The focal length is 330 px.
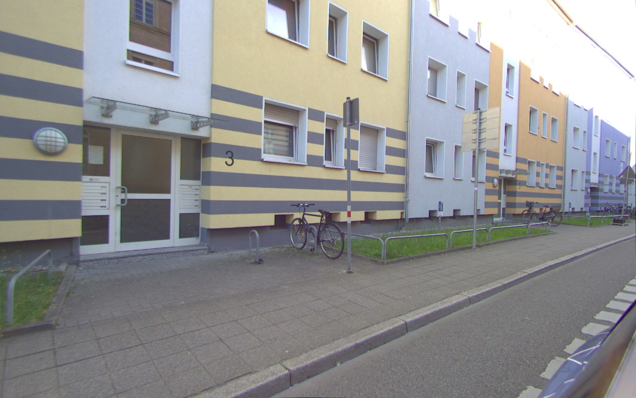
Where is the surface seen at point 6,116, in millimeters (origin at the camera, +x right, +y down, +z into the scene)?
(-4226, -1032, 4517)

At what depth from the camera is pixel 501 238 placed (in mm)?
9777

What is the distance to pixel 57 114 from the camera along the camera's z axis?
4916 mm

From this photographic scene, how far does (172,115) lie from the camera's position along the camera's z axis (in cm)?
604

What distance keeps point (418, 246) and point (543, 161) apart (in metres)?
15.6

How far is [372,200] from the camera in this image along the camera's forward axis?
32.3ft

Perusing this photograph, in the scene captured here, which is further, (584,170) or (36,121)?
(584,170)

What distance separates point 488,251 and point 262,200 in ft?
18.2

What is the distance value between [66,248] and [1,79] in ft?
8.08

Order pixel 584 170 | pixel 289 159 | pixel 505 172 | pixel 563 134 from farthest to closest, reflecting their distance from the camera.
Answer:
pixel 584 170 > pixel 563 134 > pixel 505 172 > pixel 289 159

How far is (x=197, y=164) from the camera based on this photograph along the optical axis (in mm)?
6815

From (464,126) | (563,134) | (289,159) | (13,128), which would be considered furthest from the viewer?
(563,134)

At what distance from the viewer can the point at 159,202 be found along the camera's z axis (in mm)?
6292

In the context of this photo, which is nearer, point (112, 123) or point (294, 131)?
point (112, 123)

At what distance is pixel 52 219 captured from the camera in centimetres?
490

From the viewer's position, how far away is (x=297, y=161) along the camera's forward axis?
7.94m

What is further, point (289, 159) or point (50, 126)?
point (289, 159)

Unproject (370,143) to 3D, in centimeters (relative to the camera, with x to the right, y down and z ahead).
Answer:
(176, -153, 1016)

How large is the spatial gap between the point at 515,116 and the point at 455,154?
5.25 meters

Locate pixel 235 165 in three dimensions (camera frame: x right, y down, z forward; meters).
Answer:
(-1.63, -0.59, 6.87)

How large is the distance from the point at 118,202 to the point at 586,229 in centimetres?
1703

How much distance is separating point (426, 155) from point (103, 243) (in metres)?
11.1

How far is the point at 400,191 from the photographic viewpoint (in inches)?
424
